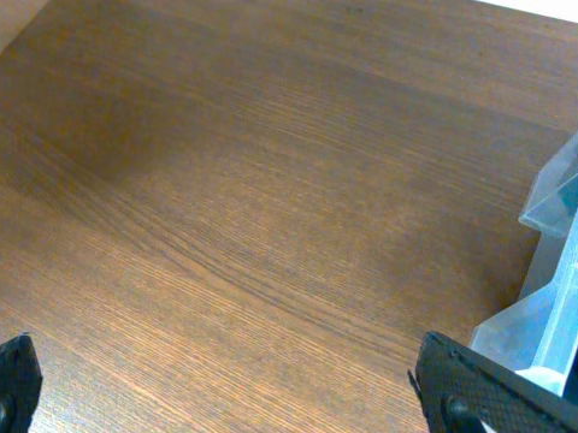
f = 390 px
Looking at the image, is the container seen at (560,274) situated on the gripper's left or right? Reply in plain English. Right!
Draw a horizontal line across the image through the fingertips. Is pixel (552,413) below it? Yes.
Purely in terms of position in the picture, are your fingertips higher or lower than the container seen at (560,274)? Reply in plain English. The fingertips are lower in the picture.
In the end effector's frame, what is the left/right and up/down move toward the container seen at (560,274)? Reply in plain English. Shift 6.6 inches right and 1.6 inches down.
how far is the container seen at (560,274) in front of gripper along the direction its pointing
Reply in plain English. Roughly 3.7 inches.
